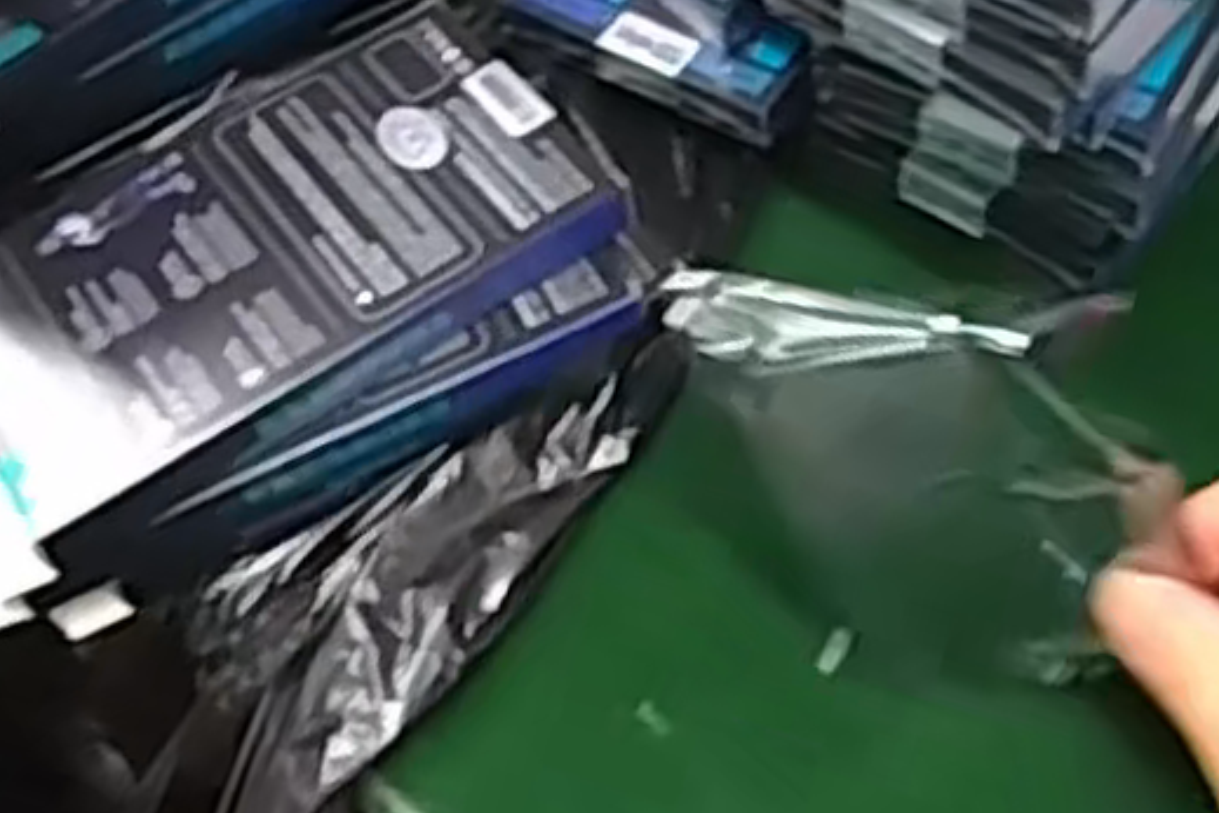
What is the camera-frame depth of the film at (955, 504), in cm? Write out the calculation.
Edge pixels: (671, 281), (1106, 666)
True size across the line of sight ≈ 12.8 cm
Apparent size = √((1106 - 671)² + (666 - 281)²) = 581 px
Focal length ≈ 1710 px
Depth = focal length · true size / apparent size = 1710 · 12.8 / 581 = 37.7 cm
